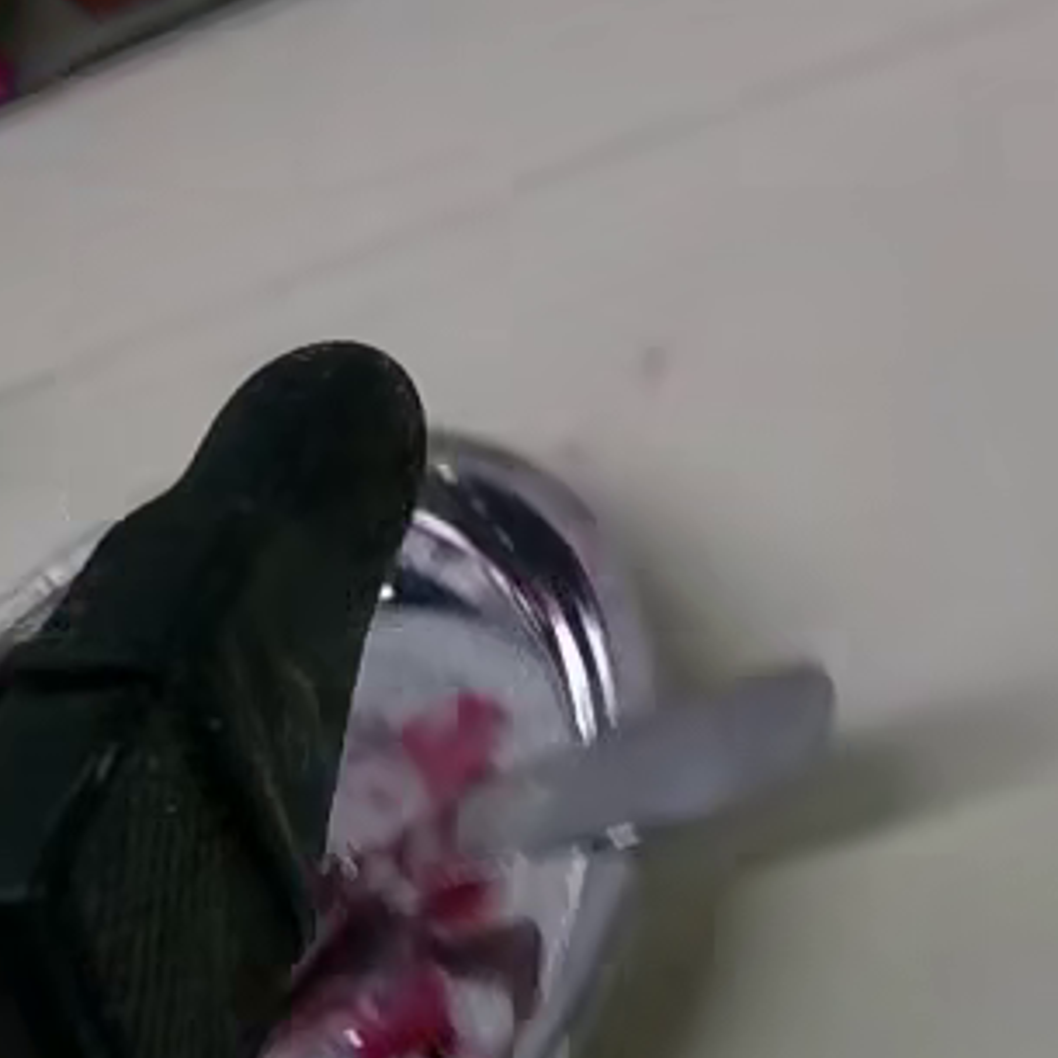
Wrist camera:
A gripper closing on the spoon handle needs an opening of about 13mm.
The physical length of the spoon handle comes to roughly 45mm.
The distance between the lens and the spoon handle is 158mm.
